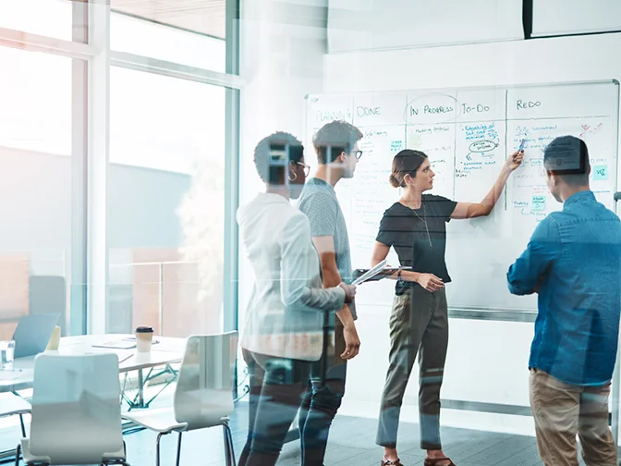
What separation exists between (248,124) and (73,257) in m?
0.98

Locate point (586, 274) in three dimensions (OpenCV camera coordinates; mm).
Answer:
(984, 147, 2695)

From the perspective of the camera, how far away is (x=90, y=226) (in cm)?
333

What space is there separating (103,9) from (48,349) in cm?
148

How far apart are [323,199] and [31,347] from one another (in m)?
1.31

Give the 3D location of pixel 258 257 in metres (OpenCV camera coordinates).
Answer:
(-0.21, 0.10, 3.14)

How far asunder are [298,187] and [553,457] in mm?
1416

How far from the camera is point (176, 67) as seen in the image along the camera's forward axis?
3419mm

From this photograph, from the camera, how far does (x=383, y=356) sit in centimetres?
350

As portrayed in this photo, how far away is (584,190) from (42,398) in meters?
2.07

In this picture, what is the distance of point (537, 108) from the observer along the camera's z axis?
3327mm

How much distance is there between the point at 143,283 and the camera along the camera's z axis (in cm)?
343

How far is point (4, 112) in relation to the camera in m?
3.12

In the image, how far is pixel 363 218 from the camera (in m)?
3.43

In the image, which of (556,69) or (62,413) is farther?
(556,69)

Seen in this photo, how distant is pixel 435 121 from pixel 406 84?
283 mm

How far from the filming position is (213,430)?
328 cm

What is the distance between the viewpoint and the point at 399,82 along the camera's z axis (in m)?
3.56

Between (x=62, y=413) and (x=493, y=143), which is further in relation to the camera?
(x=493, y=143)

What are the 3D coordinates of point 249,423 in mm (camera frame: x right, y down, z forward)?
(-258, 798, 3207)
